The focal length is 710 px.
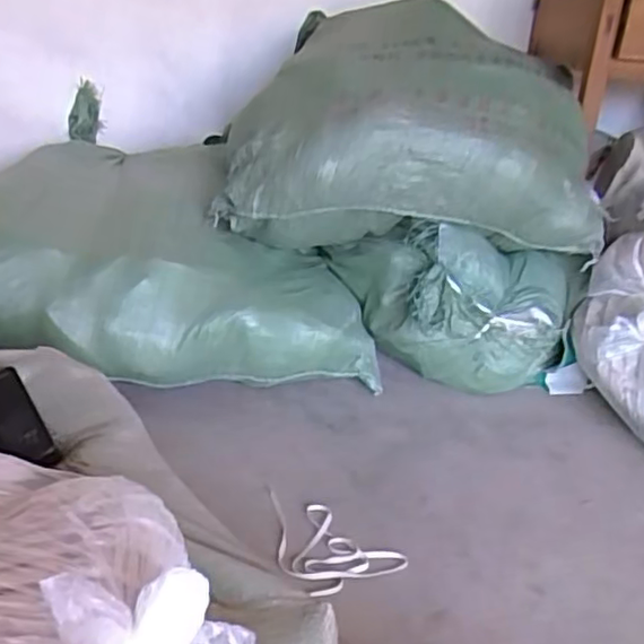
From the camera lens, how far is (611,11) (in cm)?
154.0

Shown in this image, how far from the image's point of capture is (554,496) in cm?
115.8

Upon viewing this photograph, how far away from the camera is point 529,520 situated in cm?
109.8

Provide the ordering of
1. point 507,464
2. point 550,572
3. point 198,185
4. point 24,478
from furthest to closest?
1. point 198,185
2. point 507,464
3. point 550,572
4. point 24,478

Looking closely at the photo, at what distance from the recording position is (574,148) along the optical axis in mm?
1377

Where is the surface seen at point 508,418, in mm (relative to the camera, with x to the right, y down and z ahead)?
(357, 185, 1357)

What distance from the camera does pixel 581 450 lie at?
1.290 m

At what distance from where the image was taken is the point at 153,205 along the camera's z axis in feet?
5.272

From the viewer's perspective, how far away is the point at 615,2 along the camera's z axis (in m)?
1.528

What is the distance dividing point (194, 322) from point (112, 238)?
1.136 feet

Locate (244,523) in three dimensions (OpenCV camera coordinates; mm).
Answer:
(-115, 300, 1041)

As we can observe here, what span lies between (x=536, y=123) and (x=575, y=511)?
70.6 centimetres

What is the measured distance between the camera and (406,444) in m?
1.270

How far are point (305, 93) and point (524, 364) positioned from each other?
69.2cm

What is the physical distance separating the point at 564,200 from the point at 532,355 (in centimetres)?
30.9

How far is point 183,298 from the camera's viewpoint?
51.27 inches

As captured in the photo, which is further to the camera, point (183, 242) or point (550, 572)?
point (183, 242)

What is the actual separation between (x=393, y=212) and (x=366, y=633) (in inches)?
31.50

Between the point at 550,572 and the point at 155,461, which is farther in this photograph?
the point at 550,572

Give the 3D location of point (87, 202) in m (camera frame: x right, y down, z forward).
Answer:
(-0.520, -0.264, 1.562)

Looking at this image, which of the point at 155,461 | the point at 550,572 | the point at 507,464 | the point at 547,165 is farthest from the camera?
the point at 547,165

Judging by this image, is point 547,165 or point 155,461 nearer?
point 155,461

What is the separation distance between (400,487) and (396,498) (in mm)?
28
